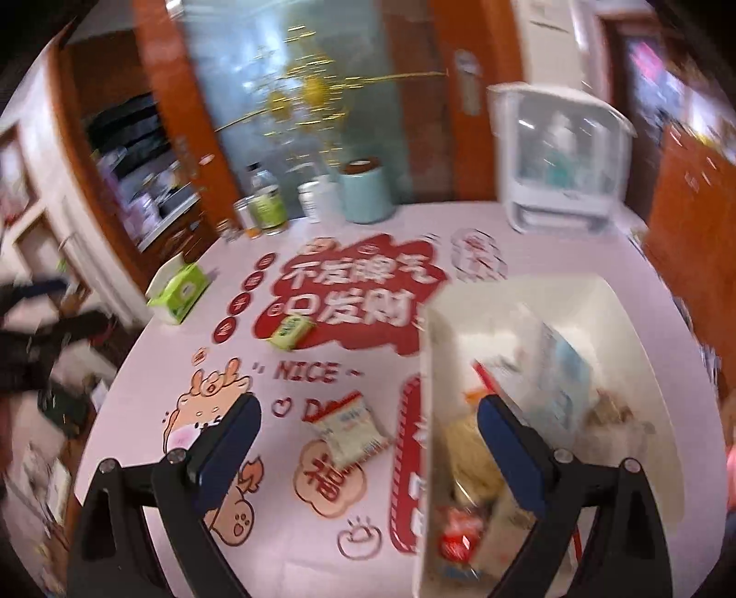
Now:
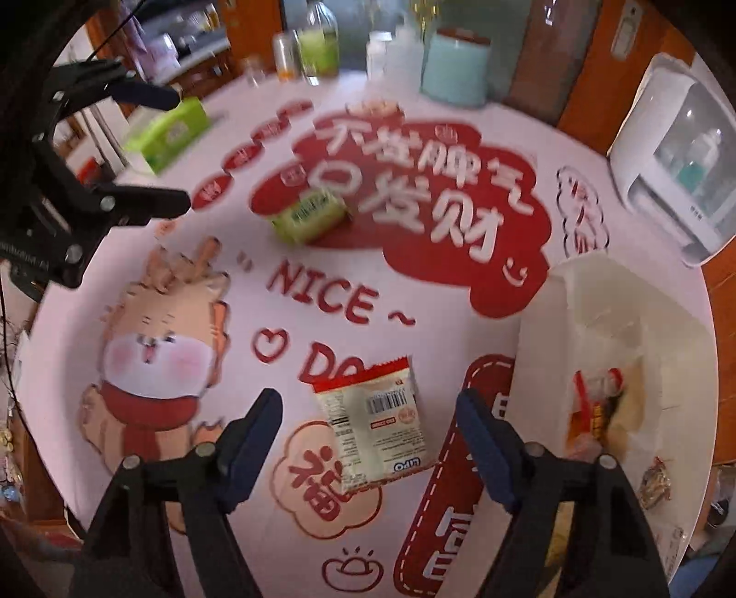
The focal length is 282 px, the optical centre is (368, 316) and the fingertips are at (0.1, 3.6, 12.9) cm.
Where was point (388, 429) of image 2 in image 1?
[355, 429]
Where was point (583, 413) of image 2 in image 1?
[485, 387]
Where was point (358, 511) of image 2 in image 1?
[351, 489]
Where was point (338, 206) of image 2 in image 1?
[307, 322]
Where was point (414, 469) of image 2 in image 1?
[376, 449]
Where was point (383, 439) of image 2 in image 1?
[353, 435]
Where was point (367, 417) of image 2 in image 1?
[341, 426]
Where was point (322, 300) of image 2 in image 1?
[307, 376]
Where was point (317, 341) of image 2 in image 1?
[309, 398]
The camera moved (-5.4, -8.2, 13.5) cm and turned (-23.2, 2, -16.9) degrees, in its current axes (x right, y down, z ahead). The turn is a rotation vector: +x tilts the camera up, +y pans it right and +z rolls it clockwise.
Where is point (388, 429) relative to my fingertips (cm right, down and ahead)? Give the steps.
Same point in image 1: (355, 429)
Lens distortion: small
Without the rotation = (355, 429) rotated by (23.2, -2, 16.9) degrees = (332, 302)
Disparity in y = 302 - 429 = -127 px
Pixels from centre = 302 - 316 = -14 px
Depth = (focal length × move down - pixels from centre × move ahead) / disparity = (282 × (-8.2) - (-14) × 13.5) / (-127) = (-2312.4 - (-189)) / (-127) = -2123.4 / (-127) = 16.7 cm
Right of the camera ≈ 1.3 cm
Down from the camera ≈ 7.1 cm
From the fingertips = (right, down, depth) - fingertips = (1.3, 7.1, 16.7) - (0.1, 3.6, 12.9) = (1.2, 3.5, 3.8) cm
Is that point where the fingertips would close? no
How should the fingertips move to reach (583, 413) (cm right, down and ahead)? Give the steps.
Same point in image 1: (485, 387)
Lens distortion: too large to triangulate
Depth by eye ≈ 15.4 cm
Right of the camera ≈ 15.9 cm
Down from the camera ≈ 7.2 cm
From the fingertips = (right, down, depth) - fingertips = (15.9, 7.2, 15.4) - (0.1, 3.6, 12.9) = (15.8, 3.6, 2.5) cm
Is that point where the fingertips would close? no
